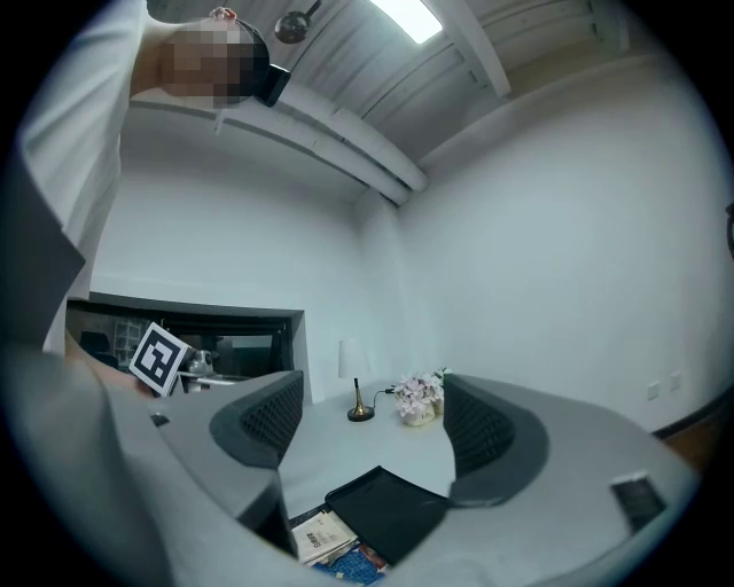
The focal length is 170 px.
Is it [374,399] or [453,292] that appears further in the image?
[453,292]

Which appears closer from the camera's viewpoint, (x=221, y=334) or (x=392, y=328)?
(x=221, y=334)

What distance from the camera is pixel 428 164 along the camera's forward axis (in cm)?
131.8

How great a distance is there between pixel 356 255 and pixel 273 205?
845mm

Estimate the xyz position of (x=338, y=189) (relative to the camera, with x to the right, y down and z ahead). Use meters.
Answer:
(-0.304, -1.053, 1.621)

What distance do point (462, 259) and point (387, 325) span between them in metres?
0.768

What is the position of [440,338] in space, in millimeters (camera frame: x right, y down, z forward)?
(560, 367, 1242)

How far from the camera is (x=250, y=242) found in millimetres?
998

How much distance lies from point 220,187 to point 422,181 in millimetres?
1635

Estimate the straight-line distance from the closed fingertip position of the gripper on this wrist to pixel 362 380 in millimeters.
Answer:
1353

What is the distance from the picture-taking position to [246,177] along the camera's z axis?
3.465 feet

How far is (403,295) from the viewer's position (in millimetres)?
1287

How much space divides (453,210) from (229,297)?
1.643 metres

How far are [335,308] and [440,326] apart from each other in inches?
32.41

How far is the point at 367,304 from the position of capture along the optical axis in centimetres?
154.6

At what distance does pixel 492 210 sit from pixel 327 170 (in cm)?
142.0

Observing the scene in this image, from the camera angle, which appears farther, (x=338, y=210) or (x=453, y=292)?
(x=338, y=210)

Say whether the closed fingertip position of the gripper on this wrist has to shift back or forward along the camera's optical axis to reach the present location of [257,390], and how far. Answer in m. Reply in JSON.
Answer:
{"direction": "back", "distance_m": 0.048}

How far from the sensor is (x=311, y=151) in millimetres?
1180

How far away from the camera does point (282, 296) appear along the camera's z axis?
3.446ft

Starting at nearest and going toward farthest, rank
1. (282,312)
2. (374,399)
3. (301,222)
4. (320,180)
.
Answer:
(374,399) < (282,312) < (301,222) < (320,180)

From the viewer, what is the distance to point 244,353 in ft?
3.701

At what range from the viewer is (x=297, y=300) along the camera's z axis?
3.654 feet

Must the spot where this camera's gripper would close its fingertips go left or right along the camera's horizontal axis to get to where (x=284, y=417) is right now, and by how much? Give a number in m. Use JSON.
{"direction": "left", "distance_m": 0.032}

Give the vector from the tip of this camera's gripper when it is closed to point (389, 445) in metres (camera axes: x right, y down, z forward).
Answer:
(0.077, 0.460, 0.350)

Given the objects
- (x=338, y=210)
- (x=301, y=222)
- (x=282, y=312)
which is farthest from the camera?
(x=338, y=210)

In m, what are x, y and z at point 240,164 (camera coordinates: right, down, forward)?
(-1.059, -1.051, 1.034)
